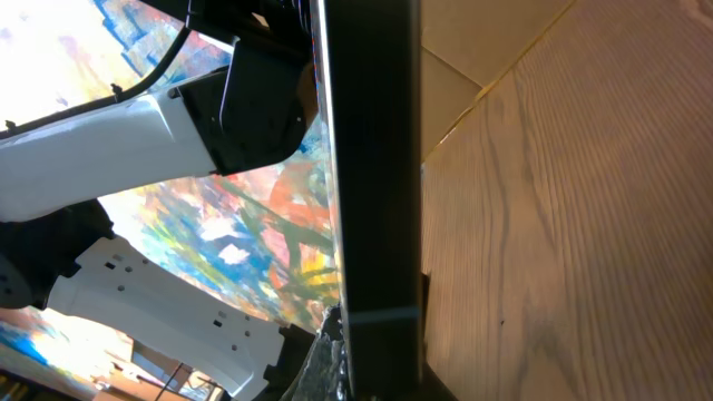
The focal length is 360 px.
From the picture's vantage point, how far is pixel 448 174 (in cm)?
64.3

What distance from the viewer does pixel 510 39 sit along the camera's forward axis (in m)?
0.61

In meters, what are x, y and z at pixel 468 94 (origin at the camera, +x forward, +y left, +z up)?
(0.691, -0.221, 0.201)

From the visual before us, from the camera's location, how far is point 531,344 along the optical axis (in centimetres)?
29.7

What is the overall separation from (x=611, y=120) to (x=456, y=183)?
10.53 inches

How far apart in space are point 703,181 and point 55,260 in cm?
47.4

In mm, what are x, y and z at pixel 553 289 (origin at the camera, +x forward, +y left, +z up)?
(308, -171, -77)

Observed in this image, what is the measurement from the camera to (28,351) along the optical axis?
292.9 centimetres

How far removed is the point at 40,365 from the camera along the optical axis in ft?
10.24

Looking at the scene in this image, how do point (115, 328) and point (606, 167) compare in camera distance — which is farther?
point (606, 167)

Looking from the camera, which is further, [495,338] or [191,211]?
[191,211]

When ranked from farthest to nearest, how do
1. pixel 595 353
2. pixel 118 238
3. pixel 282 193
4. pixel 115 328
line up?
pixel 282 193 → pixel 118 238 → pixel 115 328 → pixel 595 353

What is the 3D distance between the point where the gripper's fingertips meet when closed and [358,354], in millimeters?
42

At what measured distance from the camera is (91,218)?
0.31 metres

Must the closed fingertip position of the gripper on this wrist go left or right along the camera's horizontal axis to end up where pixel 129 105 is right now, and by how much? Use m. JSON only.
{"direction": "left", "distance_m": 0.125}

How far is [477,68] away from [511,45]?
0.07 m

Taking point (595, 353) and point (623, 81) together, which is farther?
point (623, 81)

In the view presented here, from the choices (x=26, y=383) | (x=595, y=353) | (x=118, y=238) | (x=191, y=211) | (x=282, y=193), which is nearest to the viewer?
(x=595, y=353)

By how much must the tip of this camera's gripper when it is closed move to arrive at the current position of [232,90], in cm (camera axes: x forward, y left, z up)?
(8.6, 6.0, 8.9)

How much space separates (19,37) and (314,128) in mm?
805

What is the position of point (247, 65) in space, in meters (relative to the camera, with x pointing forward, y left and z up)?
(0.175, 0.051, 0.065)

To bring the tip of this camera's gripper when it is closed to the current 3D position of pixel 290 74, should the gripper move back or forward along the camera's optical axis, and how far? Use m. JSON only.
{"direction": "forward", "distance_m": 0.082}

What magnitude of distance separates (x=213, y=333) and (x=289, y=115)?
233 millimetres

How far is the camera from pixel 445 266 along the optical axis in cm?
48.9

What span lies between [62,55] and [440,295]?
1.09m

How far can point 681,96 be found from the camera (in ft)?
0.95

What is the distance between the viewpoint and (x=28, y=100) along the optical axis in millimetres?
1067
